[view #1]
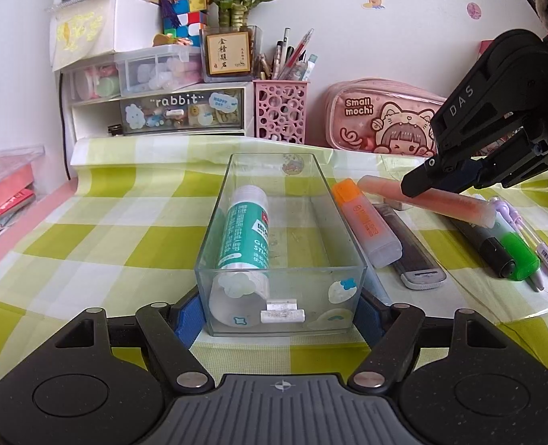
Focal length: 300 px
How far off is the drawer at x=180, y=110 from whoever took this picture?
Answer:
295 mm
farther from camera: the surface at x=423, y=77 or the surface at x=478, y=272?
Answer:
The surface at x=423, y=77
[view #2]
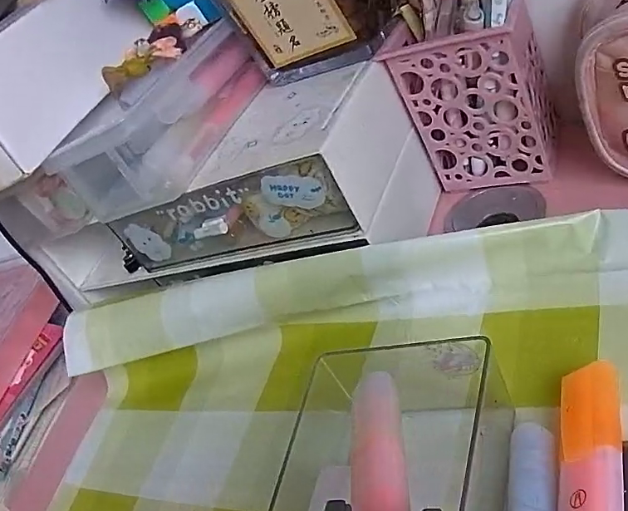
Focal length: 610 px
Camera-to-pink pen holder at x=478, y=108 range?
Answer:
320 mm
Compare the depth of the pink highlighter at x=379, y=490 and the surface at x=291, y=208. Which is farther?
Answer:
The surface at x=291, y=208
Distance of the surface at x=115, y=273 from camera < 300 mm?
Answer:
No
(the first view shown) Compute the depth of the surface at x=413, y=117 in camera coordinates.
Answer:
353 mm
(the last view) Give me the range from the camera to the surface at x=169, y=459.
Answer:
306 mm
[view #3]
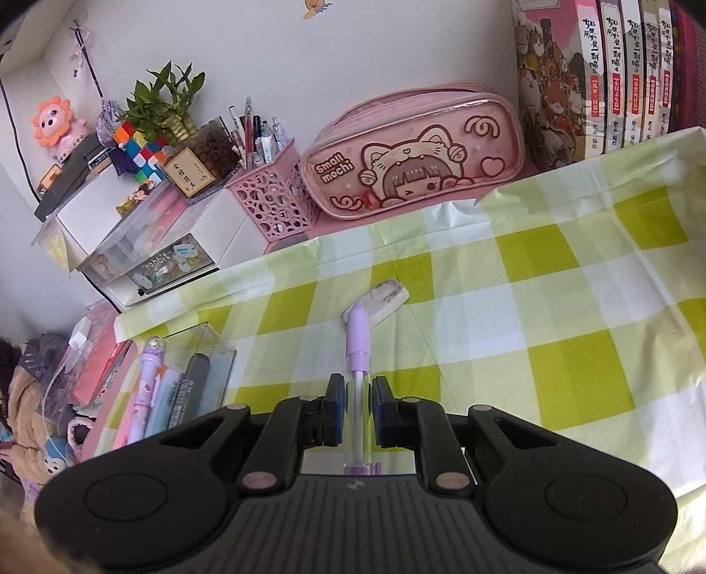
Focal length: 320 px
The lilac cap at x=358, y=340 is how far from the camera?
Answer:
157 mm
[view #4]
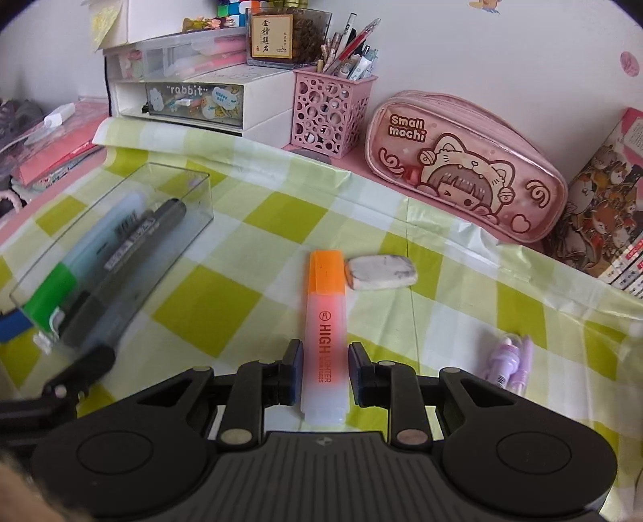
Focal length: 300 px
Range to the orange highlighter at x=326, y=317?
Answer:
158 mm
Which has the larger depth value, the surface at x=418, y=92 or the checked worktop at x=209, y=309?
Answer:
The surface at x=418, y=92
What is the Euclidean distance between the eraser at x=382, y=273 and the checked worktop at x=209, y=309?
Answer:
117 mm
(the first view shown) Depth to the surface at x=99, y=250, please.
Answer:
199 mm
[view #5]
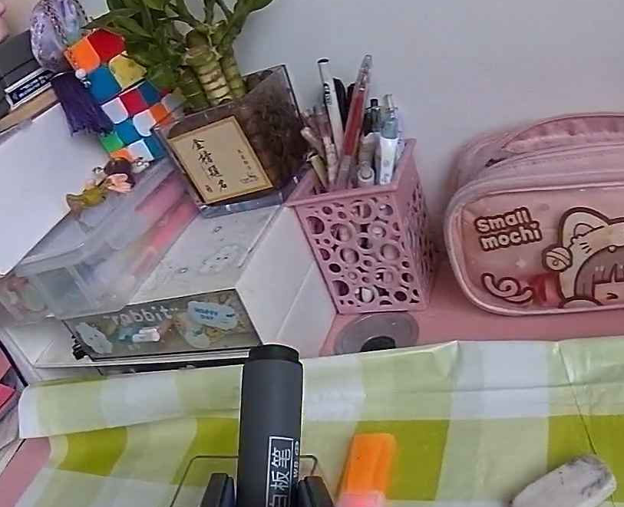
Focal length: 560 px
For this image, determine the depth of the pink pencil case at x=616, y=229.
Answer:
285 mm
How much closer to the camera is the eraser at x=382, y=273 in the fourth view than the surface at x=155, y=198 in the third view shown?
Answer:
120 mm
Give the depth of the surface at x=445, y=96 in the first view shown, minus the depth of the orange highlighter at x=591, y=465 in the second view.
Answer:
233 mm
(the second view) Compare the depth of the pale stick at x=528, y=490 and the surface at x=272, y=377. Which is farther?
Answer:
The surface at x=272, y=377
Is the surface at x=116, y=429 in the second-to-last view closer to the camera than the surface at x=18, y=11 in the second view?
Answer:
Yes
